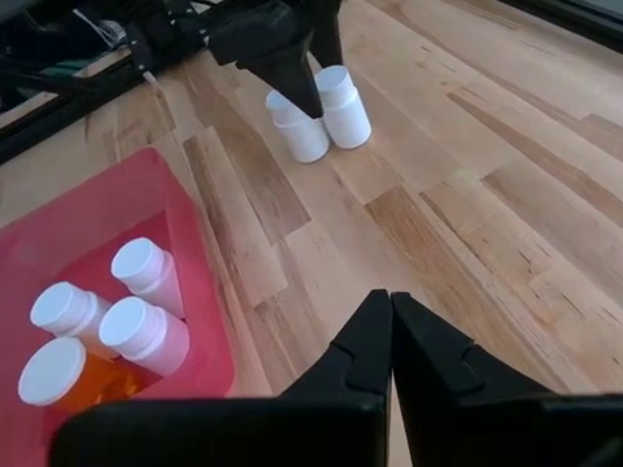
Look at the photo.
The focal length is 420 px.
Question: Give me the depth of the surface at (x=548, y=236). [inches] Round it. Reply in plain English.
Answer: Along the camera's viewing axis, the surface at (x=548, y=236) is 11 in out.

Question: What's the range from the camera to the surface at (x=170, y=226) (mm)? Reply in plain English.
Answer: In this image, the depth of the surface at (x=170, y=226) is roughly 354 mm.

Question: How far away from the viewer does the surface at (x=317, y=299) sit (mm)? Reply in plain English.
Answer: In this image, the depth of the surface at (x=317, y=299) is roughly 330 mm.

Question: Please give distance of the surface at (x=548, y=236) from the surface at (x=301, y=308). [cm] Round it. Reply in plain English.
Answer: As the crow flies, the surface at (x=548, y=236) to the surface at (x=301, y=308) is 19 cm.

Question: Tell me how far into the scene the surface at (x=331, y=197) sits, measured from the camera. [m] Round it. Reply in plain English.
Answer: The depth of the surface at (x=331, y=197) is 0.39 m.

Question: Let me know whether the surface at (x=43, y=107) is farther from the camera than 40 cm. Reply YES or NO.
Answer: YES

